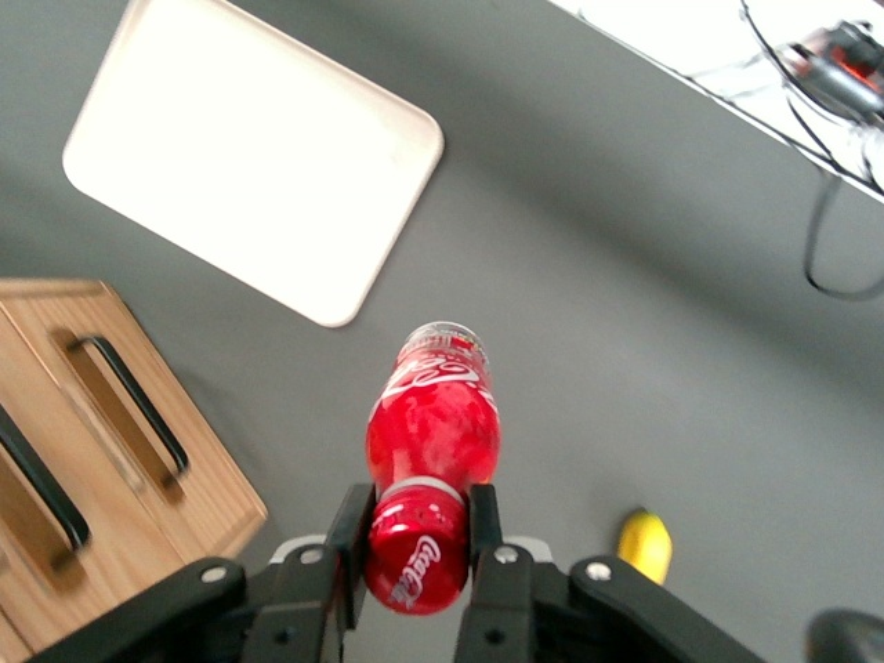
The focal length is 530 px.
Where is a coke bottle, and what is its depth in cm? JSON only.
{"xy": [430, 430], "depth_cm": 16.3}
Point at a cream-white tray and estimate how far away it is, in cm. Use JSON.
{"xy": [250, 154], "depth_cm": 60.8}
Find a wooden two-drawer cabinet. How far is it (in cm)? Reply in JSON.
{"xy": [83, 471], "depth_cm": 44.4}
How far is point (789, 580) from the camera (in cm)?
64.8
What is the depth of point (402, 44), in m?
0.592
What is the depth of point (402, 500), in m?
0.129
